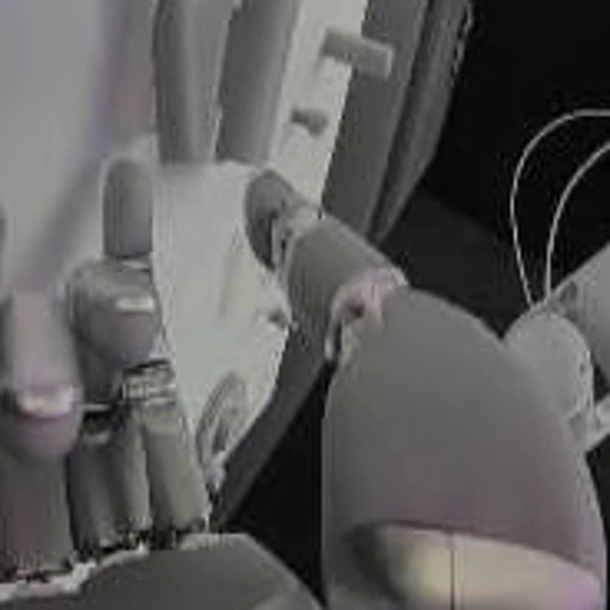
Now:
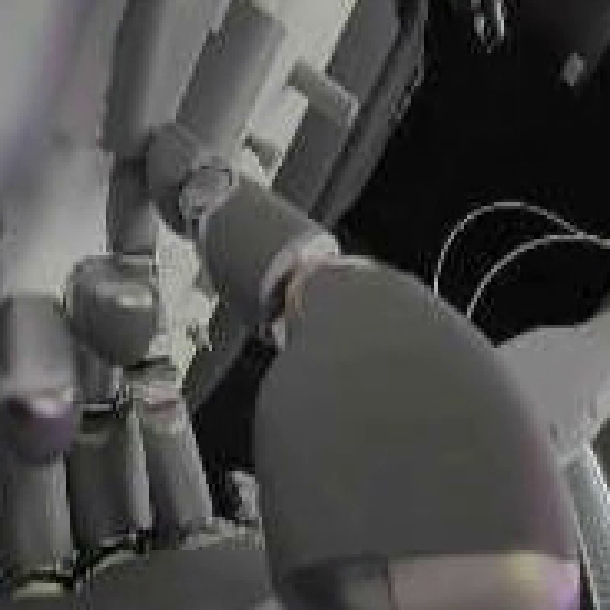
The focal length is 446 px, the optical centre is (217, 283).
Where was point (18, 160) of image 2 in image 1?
[90, 166]
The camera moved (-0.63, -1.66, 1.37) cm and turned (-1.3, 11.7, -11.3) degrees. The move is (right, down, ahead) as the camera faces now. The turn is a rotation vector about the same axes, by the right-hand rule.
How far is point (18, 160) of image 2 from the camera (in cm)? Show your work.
Match in image 1: (90, 166)
Lens distortion: too large to triangulate
Depth by eye ~ 11.6 cm
